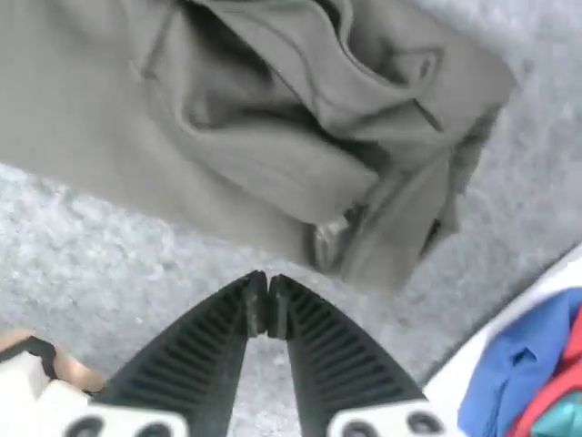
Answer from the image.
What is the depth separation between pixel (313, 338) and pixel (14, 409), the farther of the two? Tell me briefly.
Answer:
Measured from the camera, pixel (14, 409) sits behind pixel (313, 338) by 0.122 metres.
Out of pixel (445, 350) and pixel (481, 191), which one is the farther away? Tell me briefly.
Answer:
Looking at pixel (445, 350) and pixel (481, 191), the one further back is pixel (445, 350).
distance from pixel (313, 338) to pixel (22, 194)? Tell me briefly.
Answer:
A string stretched from pixel (313, 338) to pixel (22, 194) would measure 0.164 metres.
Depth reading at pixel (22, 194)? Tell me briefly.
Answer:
The depth of pixel (22, 194) is 0.191 metres.
